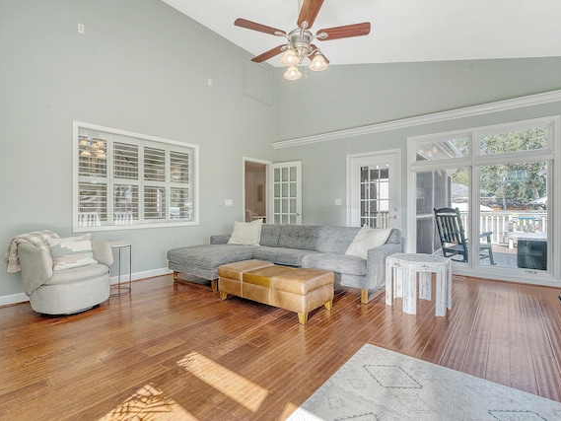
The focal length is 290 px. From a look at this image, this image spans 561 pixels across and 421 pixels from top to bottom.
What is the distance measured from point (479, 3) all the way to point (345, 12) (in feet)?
4.91

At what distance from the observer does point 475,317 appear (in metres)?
2.86

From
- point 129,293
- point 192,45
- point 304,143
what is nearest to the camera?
point 129,293

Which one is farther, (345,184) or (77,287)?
(345,184)

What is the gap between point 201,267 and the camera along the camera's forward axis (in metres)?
3.85

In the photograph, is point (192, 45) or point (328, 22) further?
point (192, 45)

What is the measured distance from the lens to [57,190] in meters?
3.69

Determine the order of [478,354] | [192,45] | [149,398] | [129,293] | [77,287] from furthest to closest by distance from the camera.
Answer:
1. [192,45]
2. [129,293]
3. [77,287]
4. [478,354]
5. [149,398]

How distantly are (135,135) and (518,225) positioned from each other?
591 centimetres

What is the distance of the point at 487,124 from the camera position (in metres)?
4.30

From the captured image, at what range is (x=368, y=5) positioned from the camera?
3.49 metres

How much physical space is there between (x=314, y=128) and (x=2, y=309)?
5.73 metres

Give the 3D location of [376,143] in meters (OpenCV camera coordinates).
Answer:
(1.81, -1.27, 5.42)

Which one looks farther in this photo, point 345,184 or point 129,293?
point 345,184

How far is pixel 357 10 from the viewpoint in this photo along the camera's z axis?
363 cm

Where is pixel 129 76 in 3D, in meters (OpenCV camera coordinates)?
(-2.30, -2.04, 4.37)

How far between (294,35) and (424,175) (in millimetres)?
3341

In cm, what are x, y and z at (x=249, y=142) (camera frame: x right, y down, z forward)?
(-68, -151, 635)

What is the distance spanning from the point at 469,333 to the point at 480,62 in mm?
4016

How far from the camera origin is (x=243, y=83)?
618 cm

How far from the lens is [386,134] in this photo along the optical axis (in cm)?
530

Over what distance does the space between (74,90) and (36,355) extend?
3.28 meters

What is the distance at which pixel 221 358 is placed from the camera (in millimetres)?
2106
